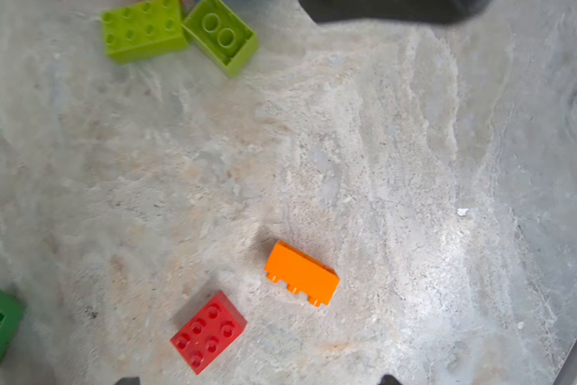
Operator: I'm about to grab the small orange brick at <301, 272>. How wide is it?
Robot: 1.0 inches
Operator: What does the small orange brick at <301, 272> measure lengthwise?
Robot: 1.9 inches
Operator: Not the pixel distance, the real one: how far is the small orange brick at <301, 272> from the red brick at <208, 331>?
Robot: 3.1 inches
Operator: the red brick at <208, 331>, width
Robot: 1.2 inches
